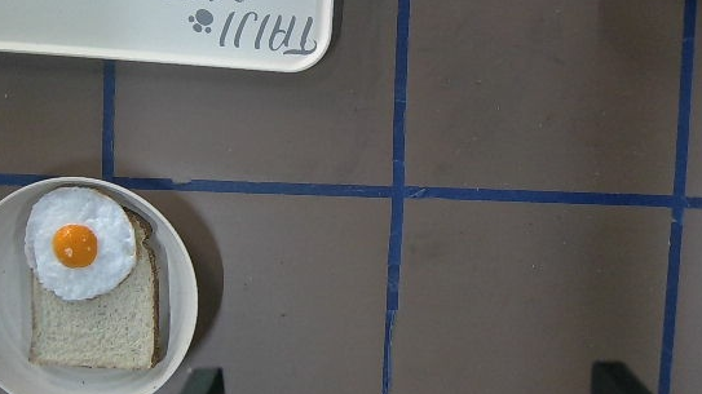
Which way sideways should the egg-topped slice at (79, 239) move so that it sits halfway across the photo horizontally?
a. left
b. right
b
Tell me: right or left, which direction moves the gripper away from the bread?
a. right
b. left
a
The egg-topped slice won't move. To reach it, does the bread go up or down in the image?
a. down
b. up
b
